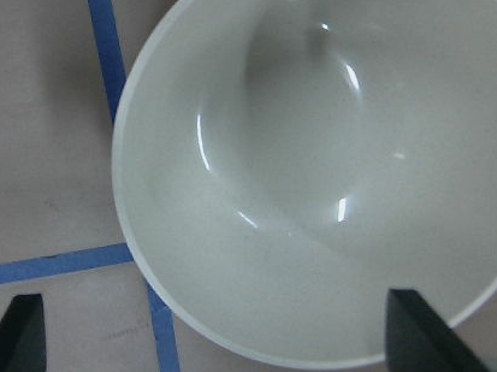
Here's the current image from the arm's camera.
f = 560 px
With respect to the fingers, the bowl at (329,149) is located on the right.
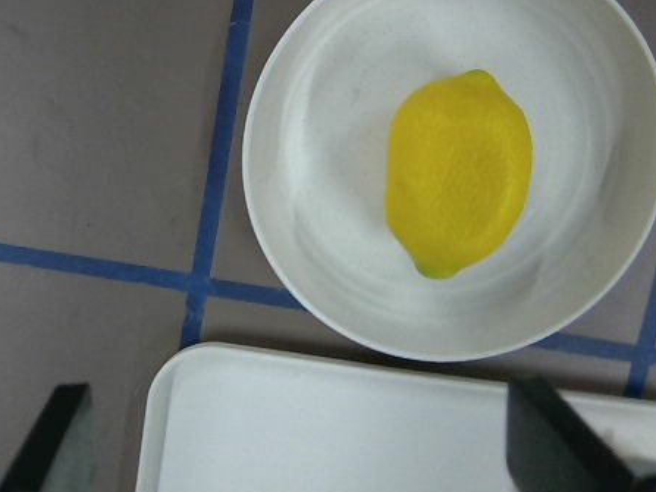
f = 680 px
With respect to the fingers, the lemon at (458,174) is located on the right.
